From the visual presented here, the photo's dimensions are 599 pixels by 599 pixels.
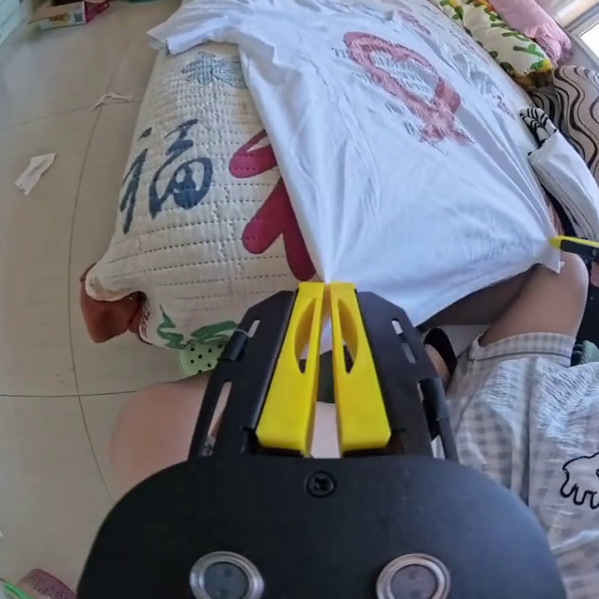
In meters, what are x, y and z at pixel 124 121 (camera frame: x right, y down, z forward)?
(-0.563, -0.528, 0.604)

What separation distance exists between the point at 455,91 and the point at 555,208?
1.344 ft

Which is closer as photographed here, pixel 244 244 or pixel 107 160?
pixel 244 244

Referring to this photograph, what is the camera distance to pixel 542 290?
414 mm

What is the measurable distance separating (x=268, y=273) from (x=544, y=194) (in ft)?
2.325

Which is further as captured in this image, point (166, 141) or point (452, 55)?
point (452, 55)

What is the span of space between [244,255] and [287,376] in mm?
117

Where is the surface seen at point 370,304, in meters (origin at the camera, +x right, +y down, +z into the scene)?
(0.028, 0.002, 0.104)

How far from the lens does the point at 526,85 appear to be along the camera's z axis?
0.755 metres

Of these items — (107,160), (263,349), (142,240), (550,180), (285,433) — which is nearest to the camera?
(285,433)

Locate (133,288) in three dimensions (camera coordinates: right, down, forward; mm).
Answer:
(-141, -7, 202)

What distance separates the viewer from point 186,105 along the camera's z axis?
186 mm

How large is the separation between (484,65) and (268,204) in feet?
3.570

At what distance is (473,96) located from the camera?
1.299 feet

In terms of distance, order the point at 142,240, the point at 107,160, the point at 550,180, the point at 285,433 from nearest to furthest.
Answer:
the point at 285,433 → the point at 142,240 → the point at 550,180 → the point at 107,160

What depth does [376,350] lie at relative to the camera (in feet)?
0.279

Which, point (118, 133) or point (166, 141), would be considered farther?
point (118, 133)

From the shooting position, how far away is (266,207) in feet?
0.591

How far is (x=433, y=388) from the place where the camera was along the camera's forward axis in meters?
0.070

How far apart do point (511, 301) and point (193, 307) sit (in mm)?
649

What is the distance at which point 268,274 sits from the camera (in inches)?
7.34

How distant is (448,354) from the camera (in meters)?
0.490

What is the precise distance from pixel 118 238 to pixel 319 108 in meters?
0.209
